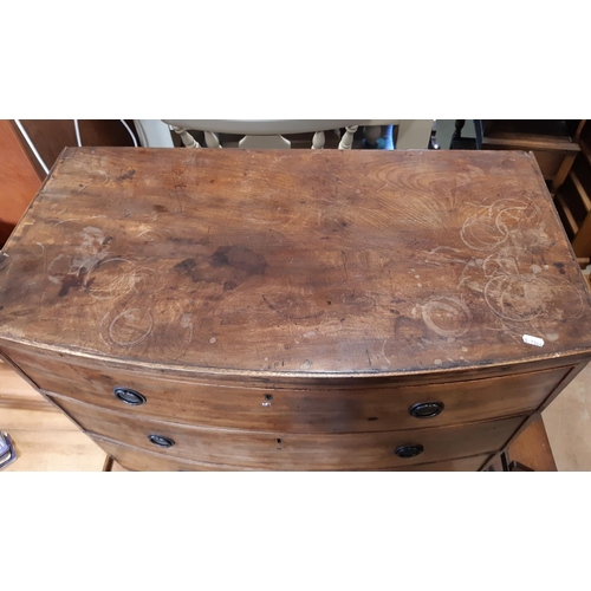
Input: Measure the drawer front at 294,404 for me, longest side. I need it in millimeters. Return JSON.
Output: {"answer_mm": 960}
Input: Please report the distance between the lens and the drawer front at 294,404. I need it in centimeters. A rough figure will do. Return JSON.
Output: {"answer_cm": 129}
